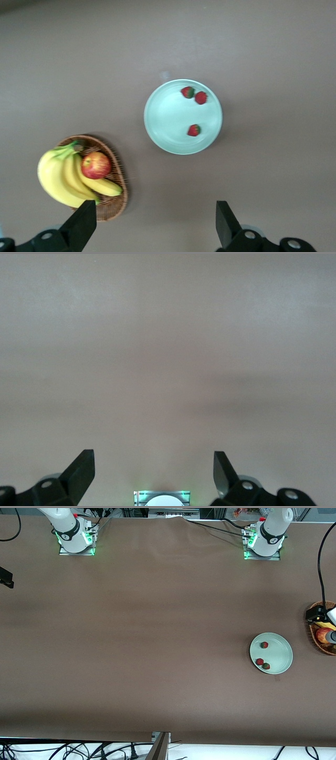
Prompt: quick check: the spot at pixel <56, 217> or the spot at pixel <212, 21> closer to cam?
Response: The spot at pixel <212, 21>.

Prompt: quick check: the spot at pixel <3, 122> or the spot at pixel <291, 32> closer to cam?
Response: The spot at pixel <291, 32>.

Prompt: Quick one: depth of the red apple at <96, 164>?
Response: Approx. 53.6 cm.

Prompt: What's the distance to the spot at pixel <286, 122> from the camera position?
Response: Approx. 52.0 cm.

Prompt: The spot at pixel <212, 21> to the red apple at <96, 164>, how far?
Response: Approx. 46.2 cm.

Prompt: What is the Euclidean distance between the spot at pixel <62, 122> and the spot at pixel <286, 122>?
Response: Approx. 61.8 cm.

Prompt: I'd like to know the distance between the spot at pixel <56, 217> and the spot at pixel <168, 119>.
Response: Approx. 51.2 cm.

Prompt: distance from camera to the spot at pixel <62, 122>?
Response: Approx. 59.0 cm.

